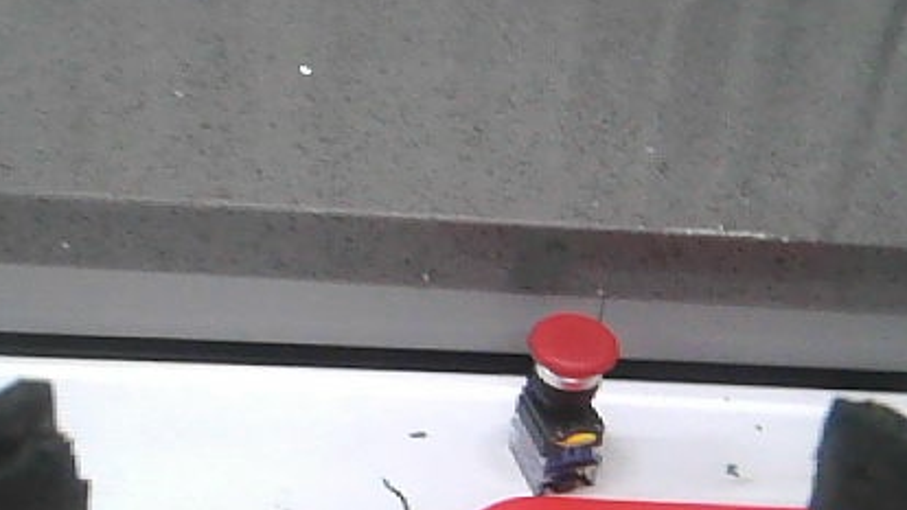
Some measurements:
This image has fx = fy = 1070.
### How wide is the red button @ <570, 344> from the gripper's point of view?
The red button @ <570, 344> has a width of 3.8 centimeters.

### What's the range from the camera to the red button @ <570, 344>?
Measured from the camera, the red button @ <570, 344> is 45.2 centimeters away.

